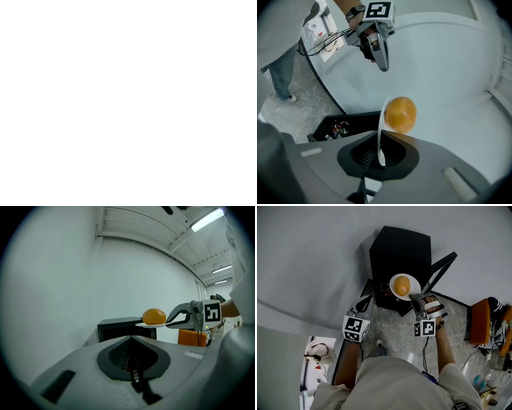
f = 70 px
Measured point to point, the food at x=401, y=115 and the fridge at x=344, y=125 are 78 cm apart.
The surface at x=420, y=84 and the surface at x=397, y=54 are 35 cm apart.
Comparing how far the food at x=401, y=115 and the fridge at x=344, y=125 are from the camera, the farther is the fridge.
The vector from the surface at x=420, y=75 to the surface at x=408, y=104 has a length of 54 cm.
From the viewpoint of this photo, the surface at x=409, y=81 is 58 cm away.
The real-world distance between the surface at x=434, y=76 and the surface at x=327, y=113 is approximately 145 cm.
